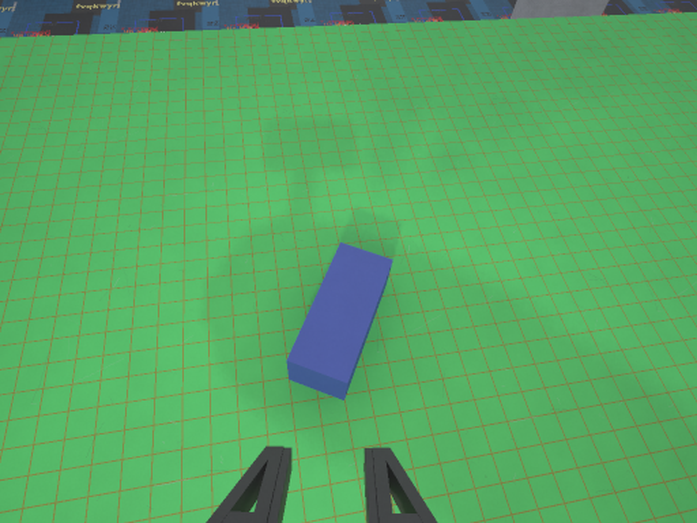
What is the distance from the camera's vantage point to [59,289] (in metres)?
0.277

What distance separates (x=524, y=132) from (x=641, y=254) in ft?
0.434

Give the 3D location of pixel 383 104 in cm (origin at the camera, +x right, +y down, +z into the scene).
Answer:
(2.9, -13.3, 39.1)

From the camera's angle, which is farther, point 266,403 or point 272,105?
point 272,105

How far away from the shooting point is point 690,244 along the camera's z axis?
33.0 cm

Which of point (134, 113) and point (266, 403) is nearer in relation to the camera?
point (266, 403)

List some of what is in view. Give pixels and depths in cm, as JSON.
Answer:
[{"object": "block", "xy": [339, 322], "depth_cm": 24.6}]

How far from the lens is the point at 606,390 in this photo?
0.873 feet

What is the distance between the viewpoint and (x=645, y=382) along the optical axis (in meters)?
0.270

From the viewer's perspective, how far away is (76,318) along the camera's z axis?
268mm

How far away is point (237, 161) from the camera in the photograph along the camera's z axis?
0.344 meters

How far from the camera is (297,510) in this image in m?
0.223

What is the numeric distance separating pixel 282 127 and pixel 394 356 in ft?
0.674

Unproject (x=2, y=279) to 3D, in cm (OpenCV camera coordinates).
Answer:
(-20.9, 1.1, 27.8)

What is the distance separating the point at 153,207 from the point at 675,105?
17.87 inches

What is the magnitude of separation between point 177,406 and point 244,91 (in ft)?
0.858

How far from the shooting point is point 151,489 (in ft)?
0.732

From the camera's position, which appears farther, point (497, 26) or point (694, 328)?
point (497, 26)
